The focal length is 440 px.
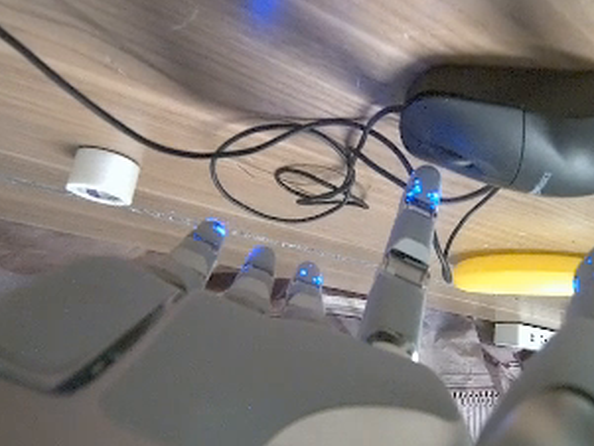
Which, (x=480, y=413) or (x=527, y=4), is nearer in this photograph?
(x=527, y=4)

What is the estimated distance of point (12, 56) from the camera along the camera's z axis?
0.22 meters

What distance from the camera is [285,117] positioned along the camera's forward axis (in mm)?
223

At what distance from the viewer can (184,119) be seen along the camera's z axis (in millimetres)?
248

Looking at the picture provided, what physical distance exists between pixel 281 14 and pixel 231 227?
34.0 centimetres

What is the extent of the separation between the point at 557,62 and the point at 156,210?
1.282ft

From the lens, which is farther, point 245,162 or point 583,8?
point 245,162

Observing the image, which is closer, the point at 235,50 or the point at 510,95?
the point at 510,95

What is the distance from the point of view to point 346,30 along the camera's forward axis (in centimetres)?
15.3

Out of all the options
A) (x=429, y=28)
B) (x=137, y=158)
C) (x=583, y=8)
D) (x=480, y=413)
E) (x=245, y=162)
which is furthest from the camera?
(x=480, y=413)

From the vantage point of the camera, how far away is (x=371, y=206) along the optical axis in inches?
13.01

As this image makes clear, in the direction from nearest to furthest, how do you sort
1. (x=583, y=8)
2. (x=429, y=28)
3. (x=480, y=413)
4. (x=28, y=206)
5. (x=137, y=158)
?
(x=583, y=8)
(x=429, y=28)
(x=137, y=158)
(x=28, y=206)
(x=480, y=413)

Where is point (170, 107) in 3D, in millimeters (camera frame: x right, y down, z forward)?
(-64, -55, 237)

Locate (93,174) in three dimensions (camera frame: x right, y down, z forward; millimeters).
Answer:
(-132, -30, 312)

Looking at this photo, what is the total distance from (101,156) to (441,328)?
0.79 m

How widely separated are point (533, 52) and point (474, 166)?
4.4 centimetres

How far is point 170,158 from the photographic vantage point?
12.32 inches

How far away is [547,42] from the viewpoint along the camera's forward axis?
0.14m

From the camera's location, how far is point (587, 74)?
0.470 ft

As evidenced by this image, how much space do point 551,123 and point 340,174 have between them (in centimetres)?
15.4

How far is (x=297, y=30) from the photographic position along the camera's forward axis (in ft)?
0.52

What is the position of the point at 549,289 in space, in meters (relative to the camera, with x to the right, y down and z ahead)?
(0.227, 0.055, 0.367)

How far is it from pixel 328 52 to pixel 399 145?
0.07 metres
